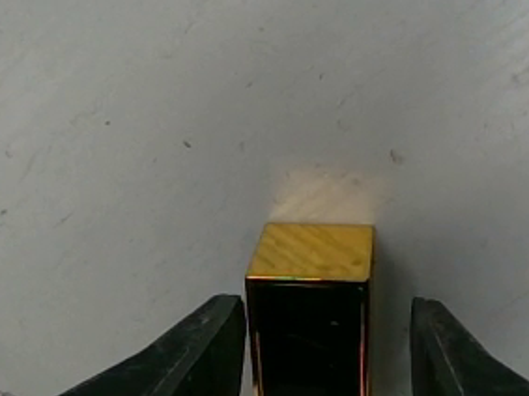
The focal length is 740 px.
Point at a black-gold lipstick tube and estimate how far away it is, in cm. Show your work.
Location: (309, 284)
Endpoints: (255, 391), (369, 394)
Apparent size = sqrt((369 - 255)^2 + (394 - 391)^2) = 114 px
True size: about 2.2 cm
Depth = focal length * true size / apparent size = 740 * 2.2 / 114 = 14.3 cm
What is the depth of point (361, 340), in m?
0.137
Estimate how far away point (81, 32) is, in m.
0.137
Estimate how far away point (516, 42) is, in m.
0.132
